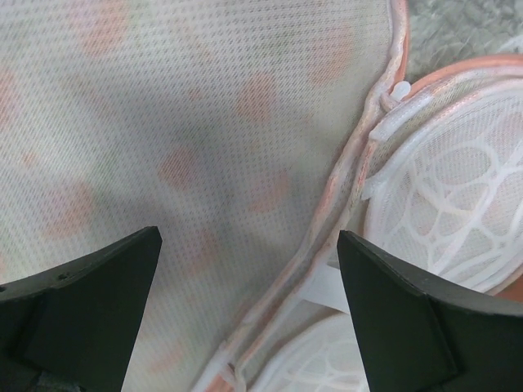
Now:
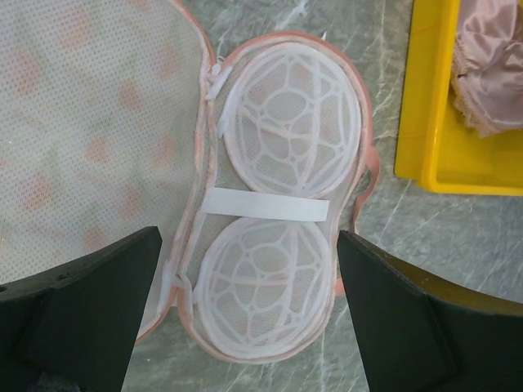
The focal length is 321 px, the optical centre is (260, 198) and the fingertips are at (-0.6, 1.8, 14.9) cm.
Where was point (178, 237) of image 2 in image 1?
[250, 319]
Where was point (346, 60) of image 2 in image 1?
out of view
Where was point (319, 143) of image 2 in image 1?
[476, 227]
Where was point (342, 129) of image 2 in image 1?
[518, 217]
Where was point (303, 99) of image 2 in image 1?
[490, 161]
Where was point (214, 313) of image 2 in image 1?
out of view
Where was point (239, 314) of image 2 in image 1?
out of view
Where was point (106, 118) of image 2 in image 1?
[208, 123]
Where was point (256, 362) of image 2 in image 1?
out of view
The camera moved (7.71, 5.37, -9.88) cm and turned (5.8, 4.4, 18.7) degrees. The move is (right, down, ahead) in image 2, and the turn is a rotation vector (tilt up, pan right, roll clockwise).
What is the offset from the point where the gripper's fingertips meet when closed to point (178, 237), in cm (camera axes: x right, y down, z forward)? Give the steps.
Match in image 1: (250, 319)
Lens distortion: small
With the camera's turn undone = (250, 319) rotated by (-5.8, -4.4, -18.7) degrees = (271, 358)
Disparity in y = 358 − 237 = 121 px
Pixels from centre = 358 − 198 = 160 px
Depth = (focal length × move down − pixels from centre × move ahead) / disparity = (321 × 5.37 − 160 × (-9.88)) / 121 = (1723.77 − (-1580.8)) / 121 = 3304.57 / 121 = 27.3 cm
Right of the camera = (x − centre x) × depth / focal length = (178 − 260) × 27.3 / 321 = -7.0 cm
Down from the camera = (y − centre y) × depth / focal length = (237 − 198) × 27.3 / 321 = 3.3 cm
From the fingertips = (right, down, depth) − fingertips = (-7.0, 3.3, 27.3) − (-0.6, 1.8, 14.9) = (-6.4, 1.5, 12.4) cm
Between the fingers? no
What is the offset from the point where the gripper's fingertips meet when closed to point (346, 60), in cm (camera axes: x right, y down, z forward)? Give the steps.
Match in image 1: out of view, so can't triangulate
Depth ≈ 31.2 cm
Right of the camera ≈ 8.5 cm
Down from the camera ≈ -13.5 cm
From the fingertips = (right, down, depth) − fingertips = (8.5, -13.5, 31.2) − (-0.6, 1.8, 14.9) = (9.1, -15.3, 16.3) cm
Between the fingers? no
